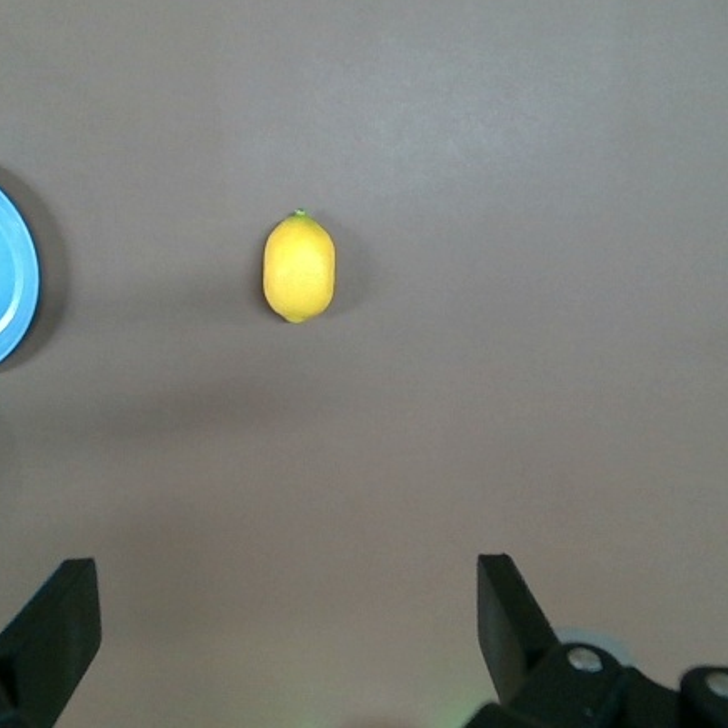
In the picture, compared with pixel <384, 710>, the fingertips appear higher.
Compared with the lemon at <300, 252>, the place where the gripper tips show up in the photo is lower.
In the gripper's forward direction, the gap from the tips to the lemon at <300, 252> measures 14.3 in.
